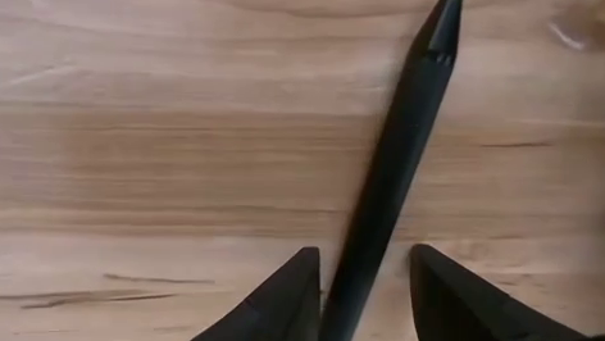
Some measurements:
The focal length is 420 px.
1. Camera distance of the spot at pixel [458, 322]? Use mm. A rough figure will do.
~69 millimeters
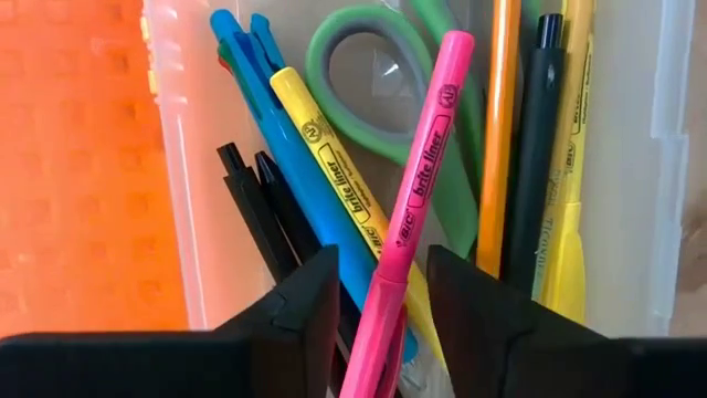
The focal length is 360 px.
2. Camera distance of the spot at pixel [335, 96]? Use mm. A rough figure will do.
~114 millimeters
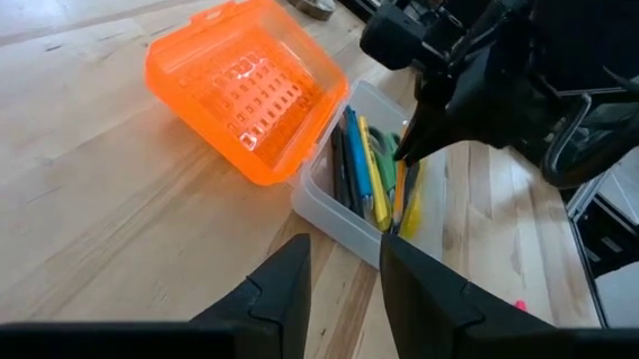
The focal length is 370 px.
3. Camera distance of the spot at pixel [525, 178]? Use mm. A rough figure will do.
~651 millimeters
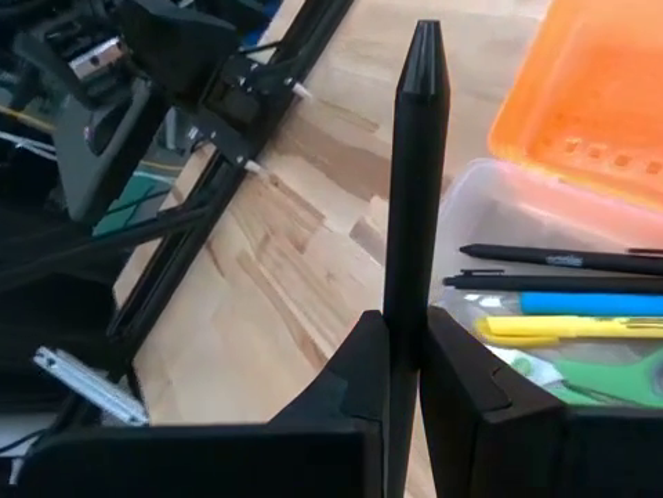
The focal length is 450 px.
4. Camera distance of the spot at pixel [55, 65]? Use mm. A rough figure will do.
~287 millimeters
